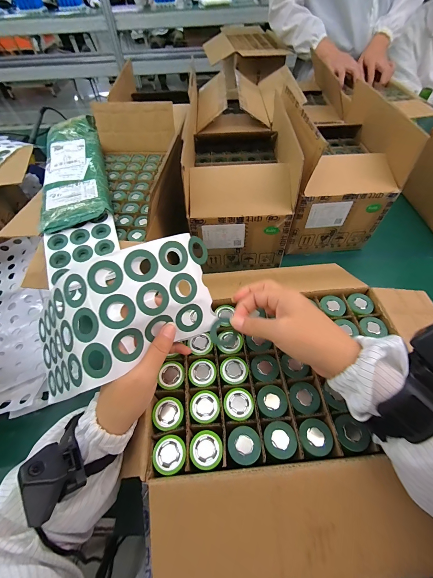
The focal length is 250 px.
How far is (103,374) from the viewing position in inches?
8.84

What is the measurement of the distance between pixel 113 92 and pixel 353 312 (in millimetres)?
795

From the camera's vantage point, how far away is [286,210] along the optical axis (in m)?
0.443

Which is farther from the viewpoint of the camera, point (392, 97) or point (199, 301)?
point (392, 97)

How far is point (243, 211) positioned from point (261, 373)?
28.1cm

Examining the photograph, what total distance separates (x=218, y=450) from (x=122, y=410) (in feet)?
0.332

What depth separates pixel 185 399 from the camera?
0.271 metres

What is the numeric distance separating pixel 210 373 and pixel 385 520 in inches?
7.73

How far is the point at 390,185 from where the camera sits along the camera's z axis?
1.536 ft

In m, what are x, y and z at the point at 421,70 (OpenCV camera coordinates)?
(0.791, -0.842, 0.964)

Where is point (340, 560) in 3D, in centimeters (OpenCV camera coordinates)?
(10.6, 23.1, 21.3)

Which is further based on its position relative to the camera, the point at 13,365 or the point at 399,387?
the point at 13,365

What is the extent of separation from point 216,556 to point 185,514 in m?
0.042

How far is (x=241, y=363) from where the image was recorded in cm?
29.7

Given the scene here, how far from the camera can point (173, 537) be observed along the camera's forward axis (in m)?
0.222

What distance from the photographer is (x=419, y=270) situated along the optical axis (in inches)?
22.22

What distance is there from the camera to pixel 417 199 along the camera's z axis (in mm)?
652

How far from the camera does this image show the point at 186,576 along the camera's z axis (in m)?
0.217

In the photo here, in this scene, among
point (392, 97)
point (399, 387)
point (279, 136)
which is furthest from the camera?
point (392, 97)

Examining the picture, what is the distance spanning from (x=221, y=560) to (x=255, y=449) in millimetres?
91

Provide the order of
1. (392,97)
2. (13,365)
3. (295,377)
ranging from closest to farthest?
(295,377), (13,365), (392,97)

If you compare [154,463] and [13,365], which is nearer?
[154,463]

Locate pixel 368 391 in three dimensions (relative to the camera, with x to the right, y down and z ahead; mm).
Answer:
(118, 79, 193)
